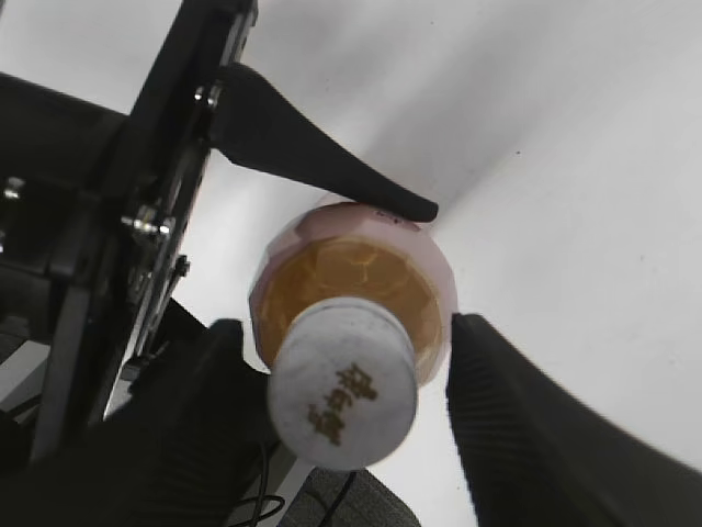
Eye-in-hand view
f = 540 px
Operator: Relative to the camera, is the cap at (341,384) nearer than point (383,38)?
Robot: yes
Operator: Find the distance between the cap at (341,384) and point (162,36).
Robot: Roughly 11.0 inches in a straight line.
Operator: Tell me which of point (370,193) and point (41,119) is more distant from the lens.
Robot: It would be point (370,193).
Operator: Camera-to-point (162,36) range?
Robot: 12.3 inches or so.
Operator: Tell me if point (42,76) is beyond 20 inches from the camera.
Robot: no
